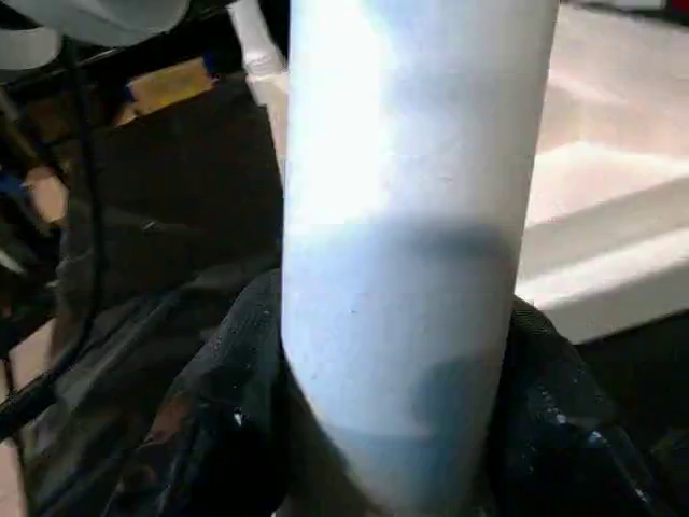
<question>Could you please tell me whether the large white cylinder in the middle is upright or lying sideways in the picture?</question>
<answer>The large white cylinder appears upright in the picture.</answer>
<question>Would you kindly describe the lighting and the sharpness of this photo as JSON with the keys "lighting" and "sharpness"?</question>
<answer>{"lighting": "uneven, with bright glare and dark shadows", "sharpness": "somewhat blurry"}</answer>
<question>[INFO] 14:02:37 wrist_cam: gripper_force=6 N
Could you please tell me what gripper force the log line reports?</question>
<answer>The log line reports a gripper force of 6 N.</answer>
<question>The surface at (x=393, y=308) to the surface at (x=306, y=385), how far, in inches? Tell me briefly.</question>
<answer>The real-world distance between the surface at (x=393, y=308) and the surface at (x=306, y=385) is approximately 0.8 inches.</answer>
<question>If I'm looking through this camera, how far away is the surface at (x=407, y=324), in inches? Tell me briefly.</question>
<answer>In this image, the depth of the surface at (x=407, y=324) is roughly 2.6 inches.</answer>
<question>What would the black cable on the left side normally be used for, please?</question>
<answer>Carrying power or signals</answer>
